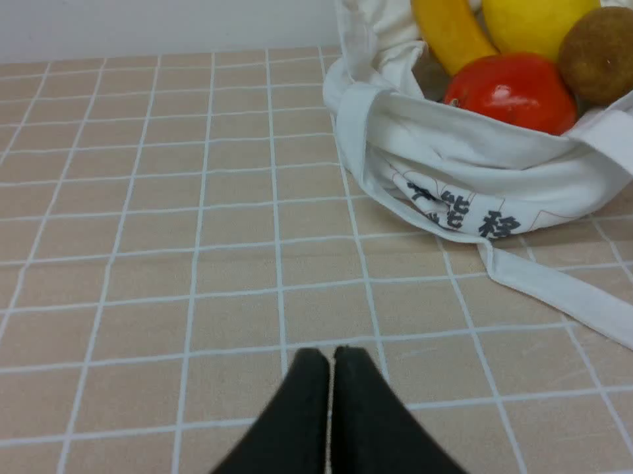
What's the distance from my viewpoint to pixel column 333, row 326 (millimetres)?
around 310 millimetres
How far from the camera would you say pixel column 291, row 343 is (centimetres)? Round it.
around 30 centimetres
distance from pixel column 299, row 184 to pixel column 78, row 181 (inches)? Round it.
around 6 inches
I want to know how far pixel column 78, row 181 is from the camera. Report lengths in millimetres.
around 414 millimetres
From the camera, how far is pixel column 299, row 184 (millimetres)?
around 404 millimetres
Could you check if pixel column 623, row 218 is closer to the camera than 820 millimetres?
yes
